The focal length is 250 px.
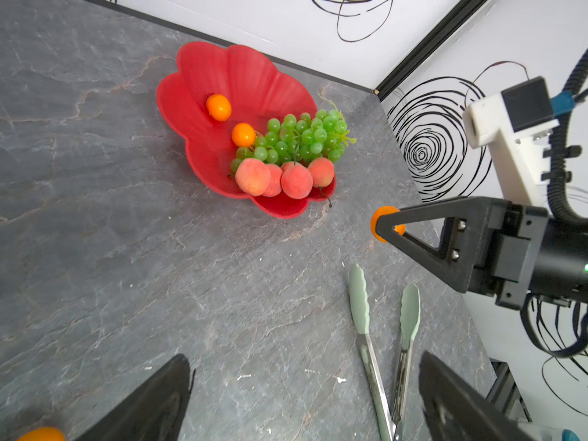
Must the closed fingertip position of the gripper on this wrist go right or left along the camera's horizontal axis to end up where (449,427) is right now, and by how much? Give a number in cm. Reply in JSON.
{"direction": "right", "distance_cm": 4.4}

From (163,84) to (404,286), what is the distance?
467mm

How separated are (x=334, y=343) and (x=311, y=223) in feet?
0.541

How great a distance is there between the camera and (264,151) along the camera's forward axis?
0.336 metres

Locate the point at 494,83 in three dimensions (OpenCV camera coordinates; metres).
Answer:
(0.439, -0.280, 0.520)

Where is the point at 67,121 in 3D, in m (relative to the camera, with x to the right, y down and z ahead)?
(-0.231, -0.095, 0.265)

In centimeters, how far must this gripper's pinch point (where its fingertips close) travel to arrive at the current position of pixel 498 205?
16.2

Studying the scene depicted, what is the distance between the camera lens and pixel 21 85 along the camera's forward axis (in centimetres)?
25.6

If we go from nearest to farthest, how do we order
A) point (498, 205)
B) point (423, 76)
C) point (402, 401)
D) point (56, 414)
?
1. point (498, 205)
2. point (56, 414)
3. point (402, 401)
4. point (423, 76)

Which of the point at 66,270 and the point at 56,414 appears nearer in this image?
the point at 56,414

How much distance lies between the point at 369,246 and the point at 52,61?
472mm

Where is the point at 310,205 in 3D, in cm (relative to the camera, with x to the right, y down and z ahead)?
(2.8, -2.2, 40.1)

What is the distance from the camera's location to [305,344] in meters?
0.313

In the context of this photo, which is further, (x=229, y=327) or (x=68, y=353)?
(x=229, y=327)

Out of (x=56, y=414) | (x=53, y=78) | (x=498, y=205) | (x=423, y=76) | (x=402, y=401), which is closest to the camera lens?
(x=498, y=205)

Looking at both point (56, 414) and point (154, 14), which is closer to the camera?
point (56, 414)

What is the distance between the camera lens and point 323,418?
0.290 meters

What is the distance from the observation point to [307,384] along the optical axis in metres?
0.295

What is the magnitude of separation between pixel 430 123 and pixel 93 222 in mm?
716

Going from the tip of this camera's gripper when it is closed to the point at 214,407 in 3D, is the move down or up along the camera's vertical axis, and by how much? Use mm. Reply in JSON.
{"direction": "down", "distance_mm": 118}

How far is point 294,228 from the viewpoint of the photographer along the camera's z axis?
0.368 metres

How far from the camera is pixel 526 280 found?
15.0 cm

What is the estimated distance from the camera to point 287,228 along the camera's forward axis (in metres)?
0.361

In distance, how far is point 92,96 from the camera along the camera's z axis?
0.939 ft

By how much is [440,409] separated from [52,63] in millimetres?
422

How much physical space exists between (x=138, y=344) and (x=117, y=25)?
1.200 ft

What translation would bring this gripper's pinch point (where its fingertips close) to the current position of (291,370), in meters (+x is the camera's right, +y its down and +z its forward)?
(-0.007, 0.115, 0.198)
